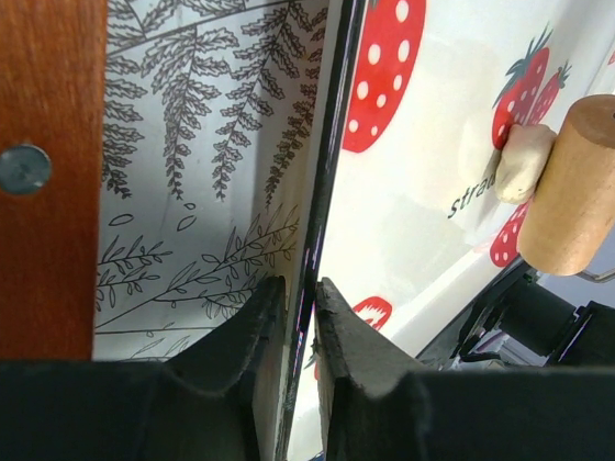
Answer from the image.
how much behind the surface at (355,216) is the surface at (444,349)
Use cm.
The gap is 25.1 centimetres.

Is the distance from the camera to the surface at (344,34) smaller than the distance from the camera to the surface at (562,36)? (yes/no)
Yes.

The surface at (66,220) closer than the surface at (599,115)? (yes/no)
Yes.

